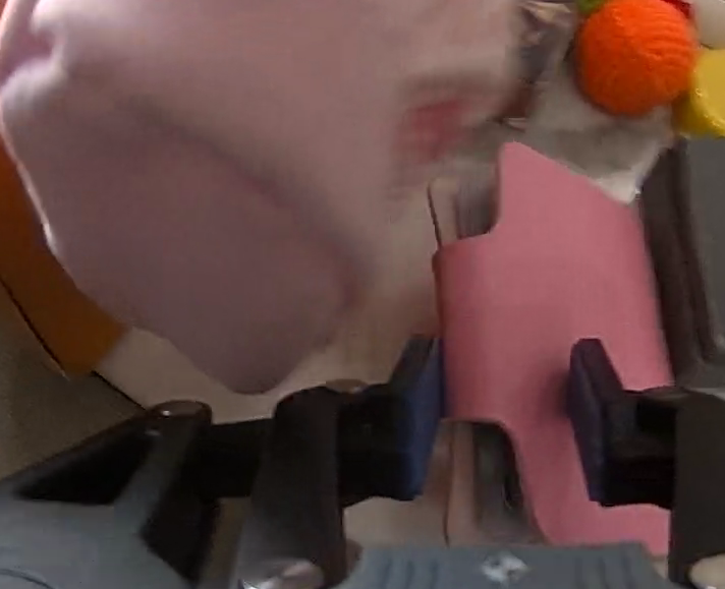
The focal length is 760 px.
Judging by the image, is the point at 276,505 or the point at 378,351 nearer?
the point at 276,505

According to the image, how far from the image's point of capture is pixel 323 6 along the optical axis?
0.063 metres

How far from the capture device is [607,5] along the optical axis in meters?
0.235

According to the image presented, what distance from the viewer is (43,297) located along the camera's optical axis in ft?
0.547

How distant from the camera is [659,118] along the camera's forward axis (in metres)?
0.255

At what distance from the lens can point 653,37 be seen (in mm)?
225

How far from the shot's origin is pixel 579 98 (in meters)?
0.257

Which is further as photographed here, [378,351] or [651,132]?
[651,132]

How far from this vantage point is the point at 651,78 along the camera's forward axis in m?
0.230

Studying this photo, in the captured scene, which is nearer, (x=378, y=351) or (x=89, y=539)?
(x=89, y=539)

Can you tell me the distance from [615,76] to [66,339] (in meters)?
0.187

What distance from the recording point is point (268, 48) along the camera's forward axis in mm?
63

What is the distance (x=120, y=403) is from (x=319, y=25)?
0.556ft

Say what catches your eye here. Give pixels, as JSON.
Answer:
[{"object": "pink card", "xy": [551, 306]}]

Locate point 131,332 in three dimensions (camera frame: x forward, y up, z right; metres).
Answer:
(0.210, -0.012, -0.065)

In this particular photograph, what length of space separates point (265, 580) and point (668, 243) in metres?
0.172

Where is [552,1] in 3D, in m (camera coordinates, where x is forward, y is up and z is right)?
(0.248, 0.103, 0.065)

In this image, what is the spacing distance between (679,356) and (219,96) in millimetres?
169
